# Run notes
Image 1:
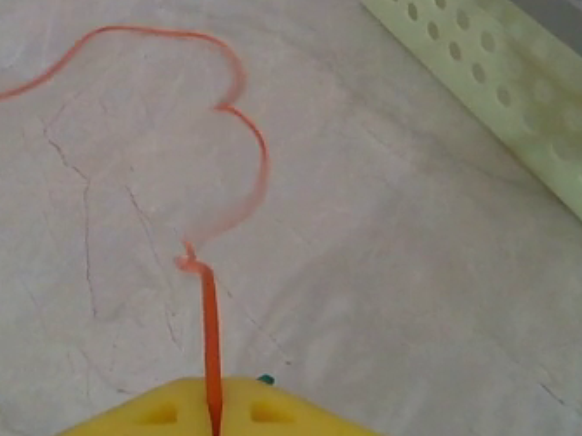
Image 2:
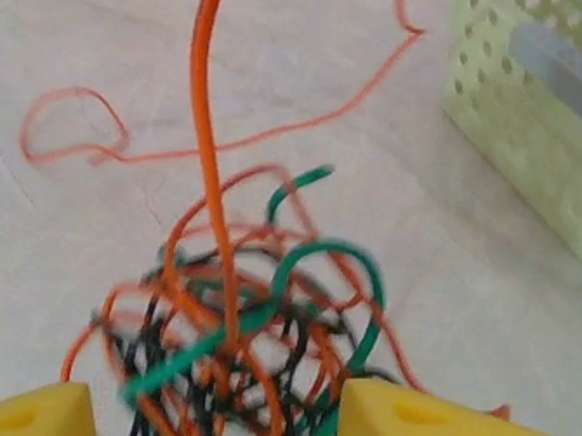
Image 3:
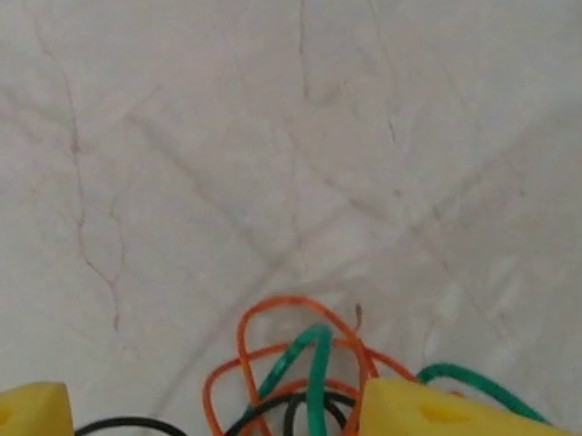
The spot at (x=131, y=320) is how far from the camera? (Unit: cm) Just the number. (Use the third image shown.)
16.8
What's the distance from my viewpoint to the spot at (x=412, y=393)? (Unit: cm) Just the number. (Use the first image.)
21.3
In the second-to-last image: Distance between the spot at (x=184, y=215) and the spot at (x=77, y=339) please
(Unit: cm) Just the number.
7.5
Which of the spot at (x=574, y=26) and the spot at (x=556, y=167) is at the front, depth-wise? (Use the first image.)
spot at (x=574, y=26)
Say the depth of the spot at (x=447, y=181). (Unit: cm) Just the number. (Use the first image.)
26.5
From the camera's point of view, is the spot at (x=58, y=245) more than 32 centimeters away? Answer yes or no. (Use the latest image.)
No
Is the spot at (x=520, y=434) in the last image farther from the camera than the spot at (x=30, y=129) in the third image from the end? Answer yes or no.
No
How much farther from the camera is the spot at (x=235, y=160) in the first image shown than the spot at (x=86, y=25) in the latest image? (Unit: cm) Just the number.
6.8
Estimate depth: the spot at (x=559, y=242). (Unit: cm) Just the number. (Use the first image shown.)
25.1
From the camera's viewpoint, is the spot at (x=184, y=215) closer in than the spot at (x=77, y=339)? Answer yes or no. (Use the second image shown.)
No
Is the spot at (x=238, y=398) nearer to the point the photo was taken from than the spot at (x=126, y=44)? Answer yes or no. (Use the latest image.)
Yes
